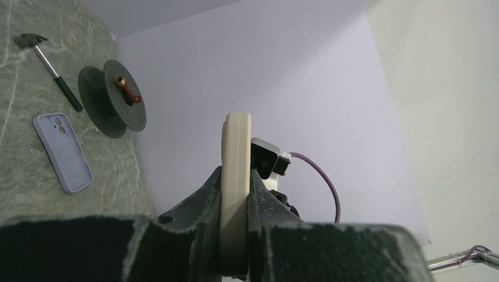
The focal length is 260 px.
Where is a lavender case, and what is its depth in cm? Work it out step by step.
Position in the image: (50, 123)
Edge pixels: (47, 114), (81, 189)
Span in the image = sqrt((81 - 47)^2 + (189 - 114)^2) = 82 px
Real span ≈ 15.4 cm
Depth = focal length * real span / span in the image = 260 * 15.4 / 82 = 48.8 cm
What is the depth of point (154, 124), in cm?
86.4
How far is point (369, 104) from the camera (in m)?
0.88
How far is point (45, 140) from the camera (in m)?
0.44
